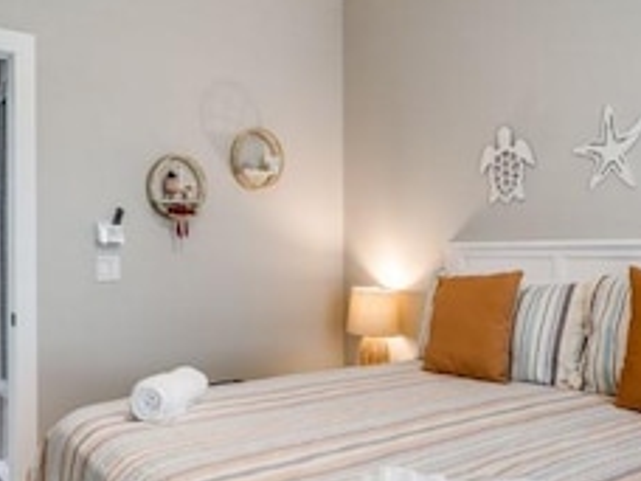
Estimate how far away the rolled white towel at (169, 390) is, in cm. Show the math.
Edges: (128, 407), (209, 381)
Physical size ≈ 23.7 cm
Size in the image = √((209 − 128)² + (407 − 381)²) = 85 px
Focal length ≈ 680 px
Distance = focal length × physical size ÷ size in the image = 680 × 23.7 ÷ 85 = 189.6 cm
